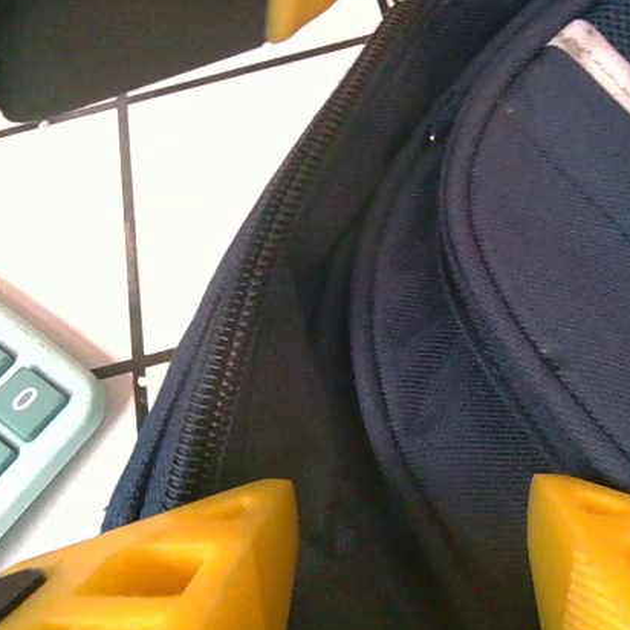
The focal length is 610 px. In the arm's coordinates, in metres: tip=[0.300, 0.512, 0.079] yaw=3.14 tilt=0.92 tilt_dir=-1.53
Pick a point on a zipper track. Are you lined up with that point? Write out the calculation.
Zipper track: pixel (193, 476)
Where the gripper would land, going straight down: (426, 537)
Error right in the picture ≈ -0.029 m
Error up in the picture ≈ 0.003 m
Picture right, in the arm's axes = (cos(yaw), sin(yaw)) = (cos(3.14), sin(3.14)) = (-1.000, 0.002)
Picture up, in the arm's axes = (-sin(yaw), cos(yaw)) = (-0.002, -1.000)
Move = error right * picture right + error up * picture up = -0.029 * (-1.000, 0.002) + 0.003 * (-0.002, -1.000) = (0.029, -0.003) m
Target = tip + move = (0.300, 0.512) + (0.029, -0.003) = (0.329, 0.509) m
Distance to move = sqrt(0.029^2 + (-0.003)^2) = 0.029 m
Lined up (within 0.02 m)? 0.029 >= 0.02, so no
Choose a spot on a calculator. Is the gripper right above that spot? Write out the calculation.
Calculator: pixel (6, 407)
Where the gripper would land, going straight down: (426, 537)
Error right in the picture ≈ -0.111 m
Error up in the picture ≈ 0.033 m
Picture right, in the arm's axes = (cos(yaw), sin(yaw)) = (cos(3.14), sin(3.14)) = (-1.000, 0.002)
Picture up, in the arm's axes = (-sin(yaw), cos(yaw)) = (-0.002, -1.000)
Move = error right * picture right + error up * picture up = -0.111 * (-1.000, 0.002) + 0.033 * (-0.002, -1.000) = (0.111, -0.033) m
Target = tip + move = (0.300, 0.512) + (0.111, -0.033) = (0.411, 0.479) m
Distance to move = sqrt(0.111^2 + (-0.033)^2) = 0.116 m
Lined up (within 0.02 m)? 0.116 >= 0.02, so no
